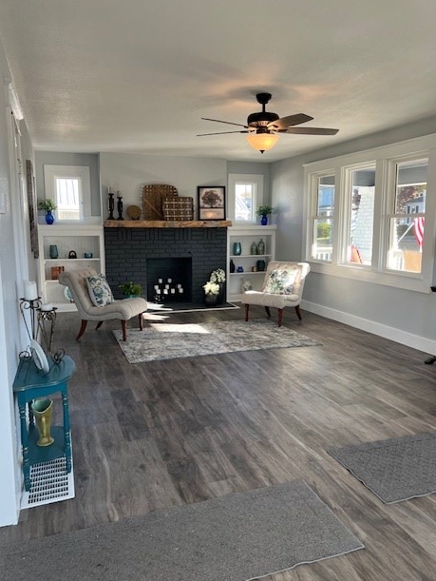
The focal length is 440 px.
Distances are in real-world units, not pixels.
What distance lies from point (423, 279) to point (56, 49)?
402 centimetres

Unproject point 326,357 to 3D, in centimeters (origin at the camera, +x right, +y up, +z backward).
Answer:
(112, -69, -459)

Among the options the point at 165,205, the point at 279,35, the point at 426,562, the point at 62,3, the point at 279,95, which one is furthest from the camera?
the point at 165,205

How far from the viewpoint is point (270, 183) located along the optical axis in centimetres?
793

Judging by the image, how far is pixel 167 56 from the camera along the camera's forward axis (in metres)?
2.82

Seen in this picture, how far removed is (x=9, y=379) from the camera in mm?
2003

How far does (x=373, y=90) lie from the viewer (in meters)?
3.59

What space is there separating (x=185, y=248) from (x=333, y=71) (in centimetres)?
455

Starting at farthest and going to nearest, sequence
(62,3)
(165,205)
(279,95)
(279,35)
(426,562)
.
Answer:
(165,205)
(279,95)
(279,35)
(62,3)
(426,562)

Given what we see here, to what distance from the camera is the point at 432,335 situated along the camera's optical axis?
469cm

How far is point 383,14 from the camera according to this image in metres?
2.27

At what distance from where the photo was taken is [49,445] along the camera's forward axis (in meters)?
2.45

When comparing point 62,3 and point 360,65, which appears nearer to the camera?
point 62,3

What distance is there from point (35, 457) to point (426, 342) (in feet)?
13.2

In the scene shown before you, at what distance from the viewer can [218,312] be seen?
6905mm

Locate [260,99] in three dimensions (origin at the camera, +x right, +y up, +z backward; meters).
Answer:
(0.36, 1.59, -3.66)

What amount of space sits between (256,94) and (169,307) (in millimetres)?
4098

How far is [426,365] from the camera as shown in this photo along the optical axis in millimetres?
4293

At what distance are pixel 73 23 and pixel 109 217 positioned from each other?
4.59m

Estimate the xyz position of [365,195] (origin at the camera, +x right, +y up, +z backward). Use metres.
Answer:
(1.92, 1.24, -5.75)

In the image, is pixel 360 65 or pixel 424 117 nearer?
pixel 360 65

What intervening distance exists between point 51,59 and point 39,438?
7.81ft

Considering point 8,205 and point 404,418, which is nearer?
point 8,205
